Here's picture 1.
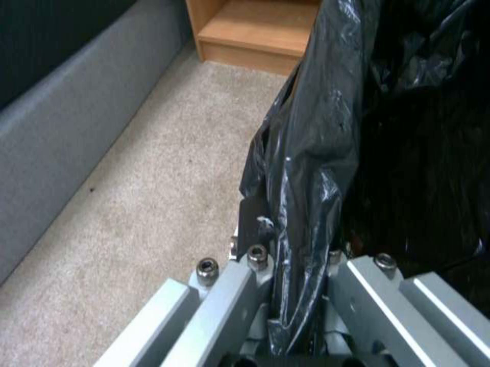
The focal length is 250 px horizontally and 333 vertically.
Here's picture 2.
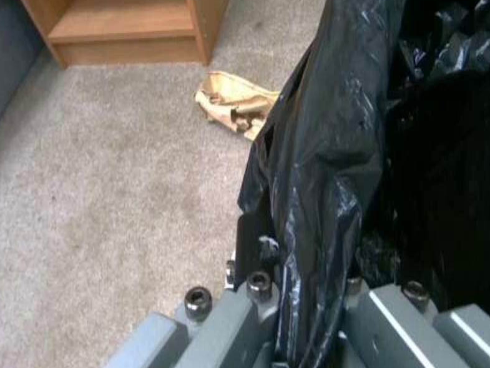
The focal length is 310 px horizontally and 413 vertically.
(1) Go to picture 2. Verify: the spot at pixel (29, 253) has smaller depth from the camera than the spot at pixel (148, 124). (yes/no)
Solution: yes
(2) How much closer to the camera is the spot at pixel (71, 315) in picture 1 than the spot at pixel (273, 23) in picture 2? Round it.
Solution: 0.26 meters
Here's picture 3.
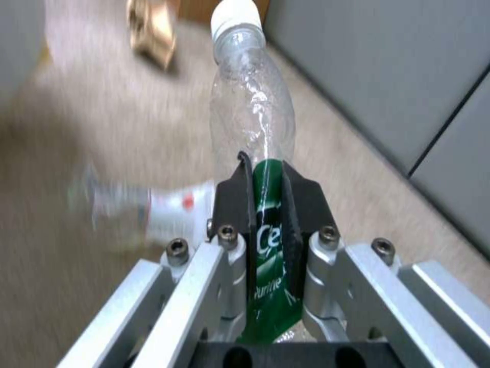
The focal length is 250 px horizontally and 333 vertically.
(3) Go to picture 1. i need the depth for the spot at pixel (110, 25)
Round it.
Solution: 0.56 meters
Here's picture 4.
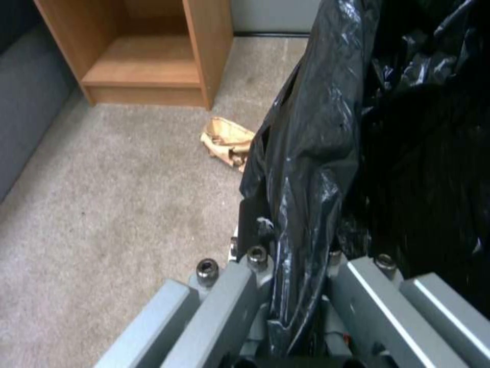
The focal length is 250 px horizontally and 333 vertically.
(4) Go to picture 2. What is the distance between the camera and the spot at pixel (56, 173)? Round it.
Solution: 0.59 meters
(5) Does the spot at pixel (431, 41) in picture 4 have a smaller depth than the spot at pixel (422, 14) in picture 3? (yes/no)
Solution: yes
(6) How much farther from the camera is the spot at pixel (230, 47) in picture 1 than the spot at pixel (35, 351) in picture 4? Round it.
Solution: 0.28 meters
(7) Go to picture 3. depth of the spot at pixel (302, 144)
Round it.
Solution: 0.49 meters
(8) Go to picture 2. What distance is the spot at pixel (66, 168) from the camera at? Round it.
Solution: 0.59 meters
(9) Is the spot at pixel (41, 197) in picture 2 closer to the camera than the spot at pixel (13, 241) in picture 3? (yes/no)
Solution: no
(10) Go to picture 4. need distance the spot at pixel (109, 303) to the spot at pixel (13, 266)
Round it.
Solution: 0.24 meters
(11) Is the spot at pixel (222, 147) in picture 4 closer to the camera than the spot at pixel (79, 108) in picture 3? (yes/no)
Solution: no
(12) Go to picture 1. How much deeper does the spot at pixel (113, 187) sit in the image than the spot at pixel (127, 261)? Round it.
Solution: 0.10 meters
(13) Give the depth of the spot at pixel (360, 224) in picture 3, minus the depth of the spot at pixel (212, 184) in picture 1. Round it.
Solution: -0.14 meters
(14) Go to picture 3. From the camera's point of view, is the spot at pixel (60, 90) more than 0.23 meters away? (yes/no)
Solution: yes
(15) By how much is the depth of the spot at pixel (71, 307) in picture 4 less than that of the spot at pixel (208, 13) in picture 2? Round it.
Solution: 0.21 meters
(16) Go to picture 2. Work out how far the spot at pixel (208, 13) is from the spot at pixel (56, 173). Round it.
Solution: 0.40 meters
